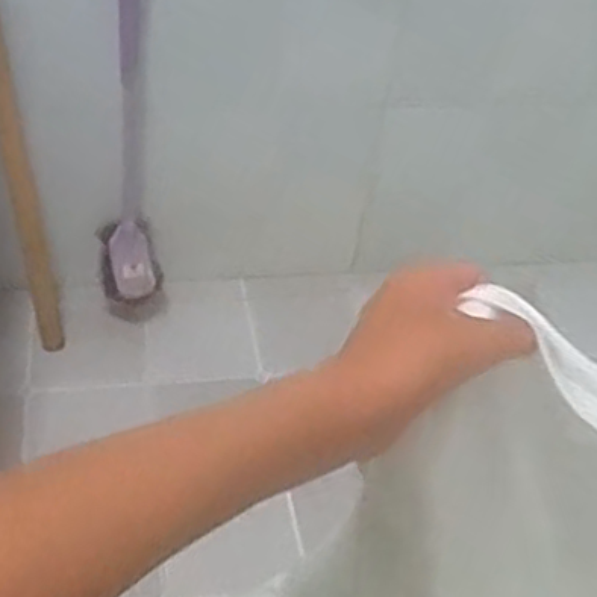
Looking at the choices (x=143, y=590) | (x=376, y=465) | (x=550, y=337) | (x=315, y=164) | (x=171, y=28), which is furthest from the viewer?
(x=315, y=164)

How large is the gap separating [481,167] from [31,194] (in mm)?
614

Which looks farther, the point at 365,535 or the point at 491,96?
the point at 491,96

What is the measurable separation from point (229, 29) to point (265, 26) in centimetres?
4.5

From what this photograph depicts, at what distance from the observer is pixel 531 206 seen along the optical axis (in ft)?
4.296

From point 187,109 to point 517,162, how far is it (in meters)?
0.484

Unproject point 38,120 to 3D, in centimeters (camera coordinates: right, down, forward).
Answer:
(-32.6, -22.3, 107.2)

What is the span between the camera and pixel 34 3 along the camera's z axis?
3.241ft

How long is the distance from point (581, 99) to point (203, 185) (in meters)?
0.534

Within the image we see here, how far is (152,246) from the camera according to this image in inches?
45.97

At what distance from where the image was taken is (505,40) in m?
1.126

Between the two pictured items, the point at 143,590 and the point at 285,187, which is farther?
the point at 285,187

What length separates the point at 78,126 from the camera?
1.106 metres

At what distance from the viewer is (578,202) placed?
52.33 inches

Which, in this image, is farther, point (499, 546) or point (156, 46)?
point (156, 46)

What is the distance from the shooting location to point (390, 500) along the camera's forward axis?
44.1 centimetres

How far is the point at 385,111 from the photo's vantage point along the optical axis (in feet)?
3.739

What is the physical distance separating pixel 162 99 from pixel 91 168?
0.489ft

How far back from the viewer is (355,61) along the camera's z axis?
1094mm

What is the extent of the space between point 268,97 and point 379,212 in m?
0.236

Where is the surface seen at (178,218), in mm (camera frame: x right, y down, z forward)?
(-162, -108, 1167)

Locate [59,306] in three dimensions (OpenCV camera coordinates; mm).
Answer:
(-320, 10, 1173)

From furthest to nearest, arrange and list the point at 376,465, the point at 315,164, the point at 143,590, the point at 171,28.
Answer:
the point at 315,164, the point at 171,28, the point at 143,590, the point at 376,465
